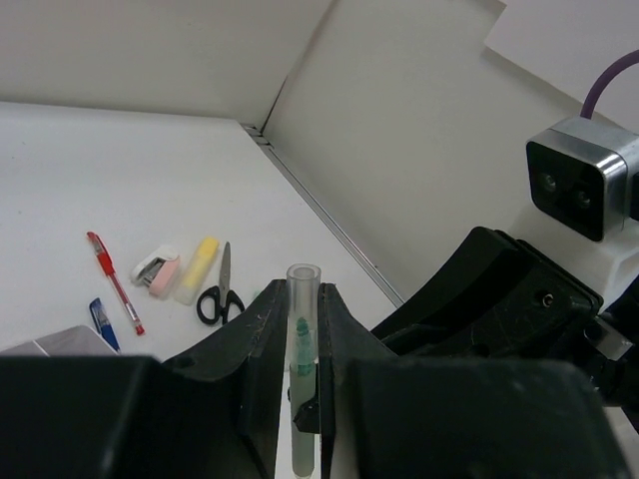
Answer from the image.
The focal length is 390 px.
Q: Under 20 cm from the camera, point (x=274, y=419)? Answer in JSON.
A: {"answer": true}
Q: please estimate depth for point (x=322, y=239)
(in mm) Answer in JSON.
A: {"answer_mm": 738}
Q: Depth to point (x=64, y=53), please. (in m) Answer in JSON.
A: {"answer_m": 0.558}
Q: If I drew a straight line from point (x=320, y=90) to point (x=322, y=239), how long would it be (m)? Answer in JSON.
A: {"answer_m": 0.349}
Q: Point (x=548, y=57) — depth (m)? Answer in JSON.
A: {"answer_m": 0.586}
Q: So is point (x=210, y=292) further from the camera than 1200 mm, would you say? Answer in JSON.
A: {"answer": false}
